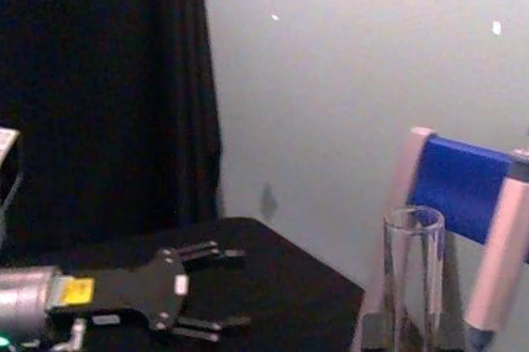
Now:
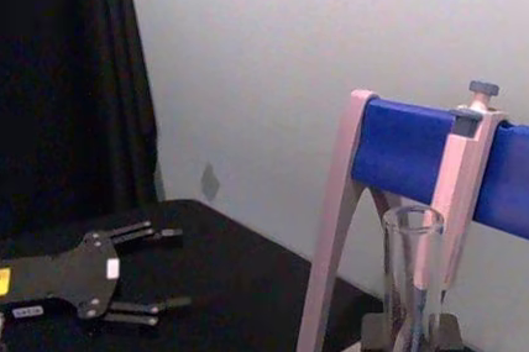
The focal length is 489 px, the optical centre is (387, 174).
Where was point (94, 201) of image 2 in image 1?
[162, 215]
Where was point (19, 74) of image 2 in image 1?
[105, 97]
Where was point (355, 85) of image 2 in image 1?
[415, 122]
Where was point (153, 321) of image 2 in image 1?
[215, 338]
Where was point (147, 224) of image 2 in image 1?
[213, 243]
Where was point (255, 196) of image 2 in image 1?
[311, 219]
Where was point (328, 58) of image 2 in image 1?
[388, 92]
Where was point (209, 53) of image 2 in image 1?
[275, 82]
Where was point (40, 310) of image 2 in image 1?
[116, 319]
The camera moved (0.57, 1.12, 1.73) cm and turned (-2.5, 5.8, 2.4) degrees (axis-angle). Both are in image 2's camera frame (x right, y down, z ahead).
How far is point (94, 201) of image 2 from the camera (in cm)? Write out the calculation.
Same point in image 1: (162, 215)
Lens distortion: small
With the camera's turn undone = (162, 215) rotated by (2.5, -5.8, -2.4) degrees = (101, 206)
Parallax in x = 101 - 94 = 7 px, too small to triangulate
Estimated depth ≈ 95.7 cm
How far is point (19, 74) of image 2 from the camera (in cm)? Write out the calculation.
Same point in image 1: (105, 97)
Lens distortion: too large to triangulate
Estimated depth ≈ 82.5 cm
